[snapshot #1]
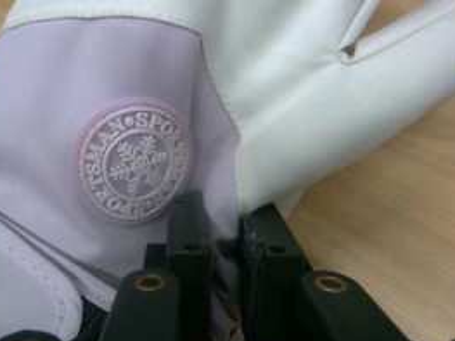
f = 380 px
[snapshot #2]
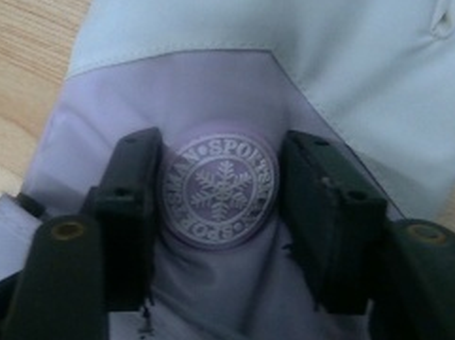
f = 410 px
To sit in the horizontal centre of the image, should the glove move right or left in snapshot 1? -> right
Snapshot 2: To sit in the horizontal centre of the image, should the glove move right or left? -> left
